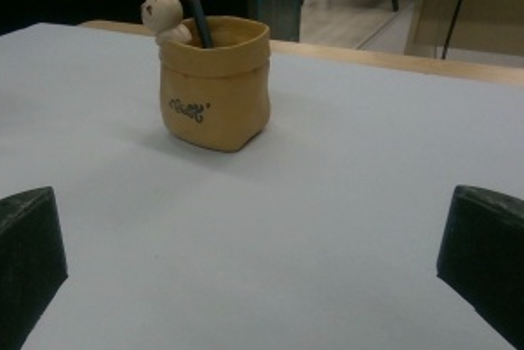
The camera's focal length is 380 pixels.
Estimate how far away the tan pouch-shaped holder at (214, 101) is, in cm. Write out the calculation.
Actual size ~ 7.7 cm
Edges: (161, 84), (267, 84)
Size in pixels = 267 - 161 = 106 px
Distance = focal length * actual size / size in pixels = 380 * 7.7 / 106 = 27.6 cm
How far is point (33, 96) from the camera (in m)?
0.40
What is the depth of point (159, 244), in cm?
21.6
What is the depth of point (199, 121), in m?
0.27
